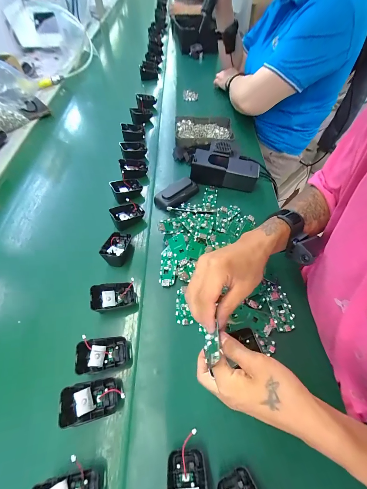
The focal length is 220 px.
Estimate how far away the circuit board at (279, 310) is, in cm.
37.3
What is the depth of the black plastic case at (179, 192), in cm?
50.3
